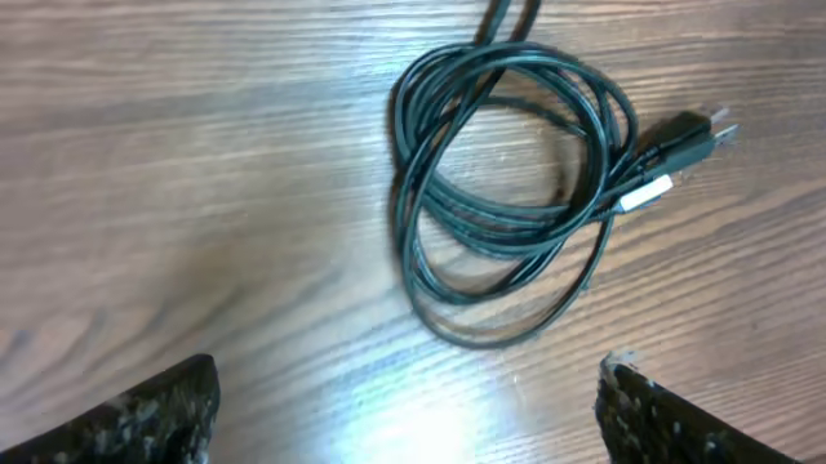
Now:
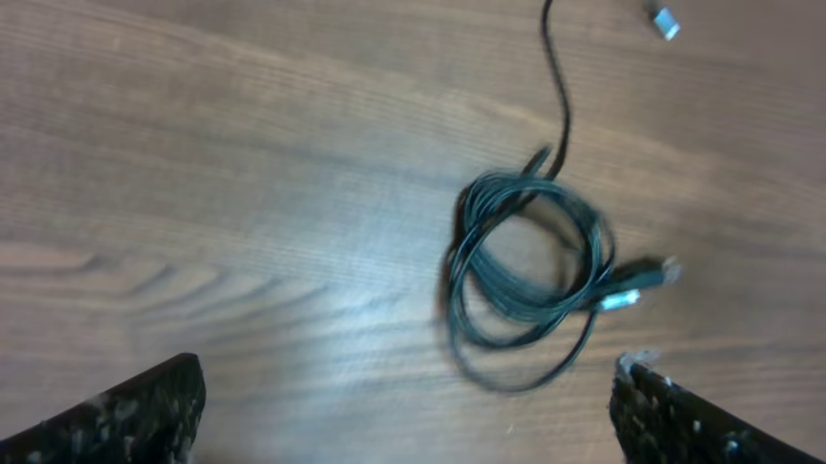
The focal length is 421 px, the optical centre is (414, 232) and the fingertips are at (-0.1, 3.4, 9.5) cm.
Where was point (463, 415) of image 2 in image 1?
[459, 379]
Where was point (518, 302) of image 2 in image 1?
[498, 243]
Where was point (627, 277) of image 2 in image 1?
[657, 158]
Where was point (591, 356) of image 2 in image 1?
[611, 266]
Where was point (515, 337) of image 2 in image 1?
[502, 279]
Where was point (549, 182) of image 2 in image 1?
[519, 44]
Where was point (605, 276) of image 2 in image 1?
[625, 159]
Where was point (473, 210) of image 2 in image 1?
[410, 123]
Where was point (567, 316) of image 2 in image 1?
[570, 235]
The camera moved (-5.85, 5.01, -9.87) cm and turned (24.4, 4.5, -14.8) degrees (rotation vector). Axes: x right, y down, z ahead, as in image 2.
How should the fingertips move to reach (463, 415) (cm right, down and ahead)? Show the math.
In image 1: (459, 379)
Lens distortion: small
Without the rotation = (459, 379) rotated by (-24.4, -4.5, 14.8) degrees = (355, 636)
Parallax in y = 636 − 415 = 221 px
Pixels from centre = 636 − 232 = 404 px
Depth = (focal length × move down − pixels from centre × move ahead) ÷ parallax = (421 × 5.01 − 404 × (-9.87)) ÷ 221 = (2109.21 − (-3987.48)) ÷ 221 = 6096.69 ÷ 221 = 27.6 cm
Right of the camera = (x − centre x) × depth ÷ focal length = (463 − 414) × 27.6 ÷ 421 = 3.2 cm
Down from the camera = (y − centre y) × depth ÷ focal length = (415 − 232) × 27.6 ÷ 421 = 12.0 cm
Offset = (right, down, depth) − fingertips = (3.2, 12.0, 27.6) − (-0.1, 3.4, 9.5) = (3.3, 8.6, 18.1) cm
Between the fingers? no
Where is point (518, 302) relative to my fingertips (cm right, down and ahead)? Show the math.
In image 1: (498, 243)
Lens distortion: small
Without the rotation = (498, 243) rotated by (-24.4, -4.5, 14.8) degrees = (441, 453)
Parallax in y = 453 − 302 = 151 px
Pixels from centre = 453 − 232 = 221 px
Depth = (focal length × move down − pixels from centre × move ahead) ÷ parallax = (421 × 5.01 − 221 × (-9.87)) ÷ 151 = (2109.21 − (-2181.27)) ÷ 151 = 4290.48 ÷ 151 = 28.4 cm
Right of the camera = (x − centre x) × depth ÷ focal length = (518 − 414) × 28.4 ÷ 421 = 7.0 cm
Down from the camera = (y − centre y) × depth ÷ focal length = (302 − 232) × 28.4 ÷ 421 = 4.7 cm
Offset = (right, down, depth) − fingertips = (7.0, 4.7, 28.4) − (-0.1, 3.4, 9.5) = (7.1, 1.3, 18.9) cm
Between the fingers? no
